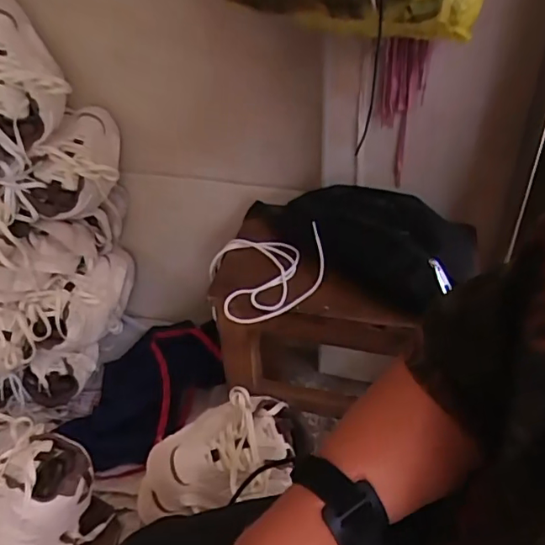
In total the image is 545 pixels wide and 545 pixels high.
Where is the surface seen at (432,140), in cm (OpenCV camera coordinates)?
(21.6, -17.7, 71.7)

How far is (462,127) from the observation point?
0.717 m

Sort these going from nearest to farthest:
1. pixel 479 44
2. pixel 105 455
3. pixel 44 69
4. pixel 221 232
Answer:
pixel 479 44 → pixel 44 69 → pixel 105 455 → pixel 221 232

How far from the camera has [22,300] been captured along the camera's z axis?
86.5 centimetres

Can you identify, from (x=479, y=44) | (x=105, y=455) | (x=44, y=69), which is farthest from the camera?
(x=105, y=455)

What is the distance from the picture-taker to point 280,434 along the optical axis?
698mm

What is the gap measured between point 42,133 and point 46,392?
0.442m

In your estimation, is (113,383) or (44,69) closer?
(44,69)

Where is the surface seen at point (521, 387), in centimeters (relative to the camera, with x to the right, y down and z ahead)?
(11.8, 5.4, 25.1)

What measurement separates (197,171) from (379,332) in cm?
48.2

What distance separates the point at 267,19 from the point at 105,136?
415 mm

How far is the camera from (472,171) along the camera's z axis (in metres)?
0.760

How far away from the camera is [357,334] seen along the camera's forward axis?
0.636m

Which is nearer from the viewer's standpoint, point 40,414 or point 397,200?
point 397,200

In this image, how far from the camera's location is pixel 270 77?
2.593ft

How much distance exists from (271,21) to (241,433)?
19.68 inches

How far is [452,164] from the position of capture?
74.8 cm

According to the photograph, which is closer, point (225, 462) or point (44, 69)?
point (225, 462)

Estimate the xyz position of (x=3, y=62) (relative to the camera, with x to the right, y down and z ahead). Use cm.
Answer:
(-39.6, -30.9, 78.5)

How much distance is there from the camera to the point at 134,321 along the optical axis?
3.928ft

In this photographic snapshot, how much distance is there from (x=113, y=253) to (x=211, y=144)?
0.275 meters

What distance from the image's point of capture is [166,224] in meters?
1.084

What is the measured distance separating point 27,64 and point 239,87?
32.0 centimetres
